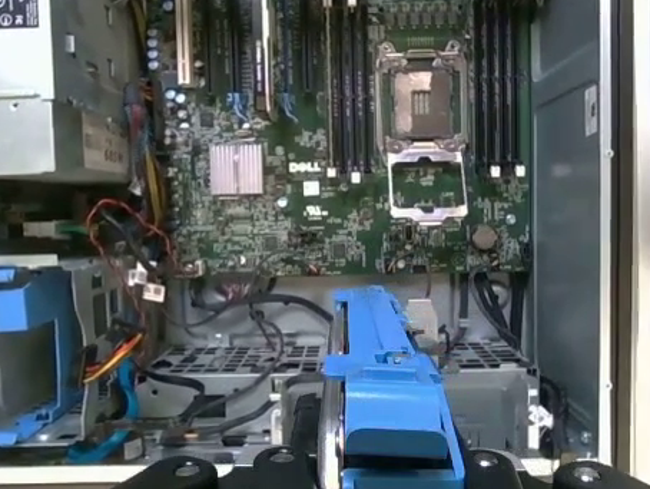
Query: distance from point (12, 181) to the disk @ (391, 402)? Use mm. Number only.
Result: 372
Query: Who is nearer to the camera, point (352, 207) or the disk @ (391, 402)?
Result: disk @ (391, 402)
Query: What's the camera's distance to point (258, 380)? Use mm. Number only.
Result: 422
